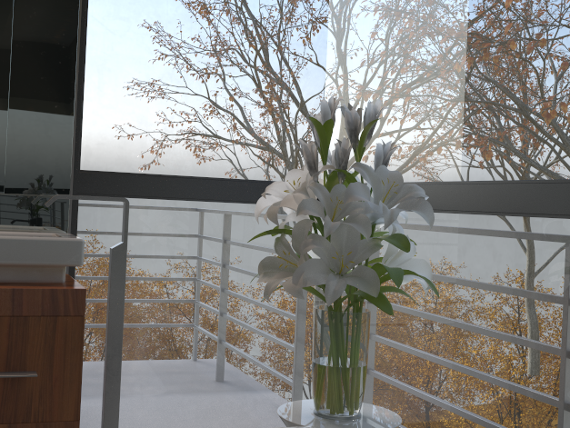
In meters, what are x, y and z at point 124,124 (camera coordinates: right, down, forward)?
(-1.09, -0.61, 5.40)

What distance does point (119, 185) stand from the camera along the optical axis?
294 cm

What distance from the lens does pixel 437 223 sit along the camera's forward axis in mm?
4504

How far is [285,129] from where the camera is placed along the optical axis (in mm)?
23154

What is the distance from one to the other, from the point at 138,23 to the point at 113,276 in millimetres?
3255

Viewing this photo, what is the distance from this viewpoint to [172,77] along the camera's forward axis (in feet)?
18.1

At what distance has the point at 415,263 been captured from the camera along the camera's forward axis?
198 centimetres

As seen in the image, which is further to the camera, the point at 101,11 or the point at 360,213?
the point at 101,11

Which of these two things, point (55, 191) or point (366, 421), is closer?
point (366, 421)

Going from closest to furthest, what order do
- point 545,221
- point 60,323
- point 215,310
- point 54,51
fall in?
point 60,323
point 54,51
point 545,221
point 215,310

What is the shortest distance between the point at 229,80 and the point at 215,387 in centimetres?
366

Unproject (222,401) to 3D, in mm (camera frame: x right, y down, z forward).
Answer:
(-641, 1905, 8227)

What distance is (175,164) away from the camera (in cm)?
549

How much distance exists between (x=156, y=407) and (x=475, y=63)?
7289 mm

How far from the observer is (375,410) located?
2.07 metres

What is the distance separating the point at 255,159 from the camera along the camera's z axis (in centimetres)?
581

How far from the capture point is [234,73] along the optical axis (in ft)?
18.9

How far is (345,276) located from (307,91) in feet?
14.0

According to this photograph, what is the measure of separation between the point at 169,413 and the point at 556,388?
46674mm

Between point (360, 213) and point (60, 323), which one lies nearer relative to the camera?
point (360, 213)

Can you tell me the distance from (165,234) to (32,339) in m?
6.64

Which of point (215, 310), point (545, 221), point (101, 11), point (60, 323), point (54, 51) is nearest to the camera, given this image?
point (60, 323)

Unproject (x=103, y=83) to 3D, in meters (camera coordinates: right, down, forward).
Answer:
(-1.19, -0.86, 5.20)
